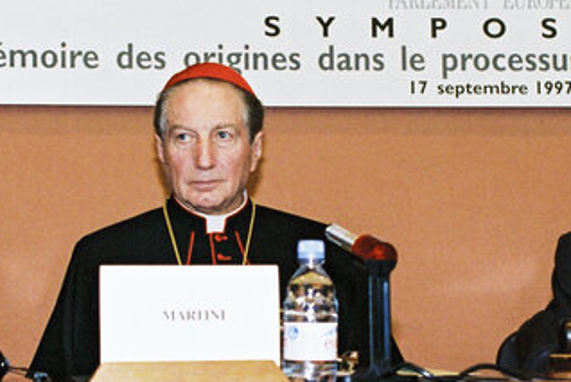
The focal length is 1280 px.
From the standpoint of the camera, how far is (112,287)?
5.51ft

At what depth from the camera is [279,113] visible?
327 centimetres

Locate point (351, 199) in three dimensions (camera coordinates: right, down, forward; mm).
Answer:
(166, 23, 3289)

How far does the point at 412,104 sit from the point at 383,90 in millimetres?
80

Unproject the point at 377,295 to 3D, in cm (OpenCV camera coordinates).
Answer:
(14, 16, 197)

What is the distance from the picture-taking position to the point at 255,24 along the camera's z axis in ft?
10.4

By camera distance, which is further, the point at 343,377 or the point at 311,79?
the point at 311,79

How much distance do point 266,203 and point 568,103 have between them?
0.80m

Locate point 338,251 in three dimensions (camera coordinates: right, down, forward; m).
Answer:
(0.12, 0.13, 2.82)

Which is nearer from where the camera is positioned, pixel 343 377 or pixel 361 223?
pixel 343 377

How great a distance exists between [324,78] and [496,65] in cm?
44

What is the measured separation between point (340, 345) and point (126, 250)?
57cm

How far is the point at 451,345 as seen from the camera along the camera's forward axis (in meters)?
3.30

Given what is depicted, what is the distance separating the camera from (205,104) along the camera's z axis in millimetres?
2770

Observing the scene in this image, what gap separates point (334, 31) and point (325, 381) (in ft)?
5.08

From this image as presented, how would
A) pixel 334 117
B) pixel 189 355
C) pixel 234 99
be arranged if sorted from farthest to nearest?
pixel 334 117 → pixel 234 99 → pixel 189 355

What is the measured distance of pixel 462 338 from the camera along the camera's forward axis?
331cm

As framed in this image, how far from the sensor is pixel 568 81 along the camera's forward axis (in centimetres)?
328

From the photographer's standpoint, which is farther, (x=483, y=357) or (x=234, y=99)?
(x=483, y=357)

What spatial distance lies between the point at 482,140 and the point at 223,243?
0.78 metres

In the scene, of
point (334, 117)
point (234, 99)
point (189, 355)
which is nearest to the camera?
point (189, 355)

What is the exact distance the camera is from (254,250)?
296cm

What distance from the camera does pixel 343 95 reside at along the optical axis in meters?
3.21
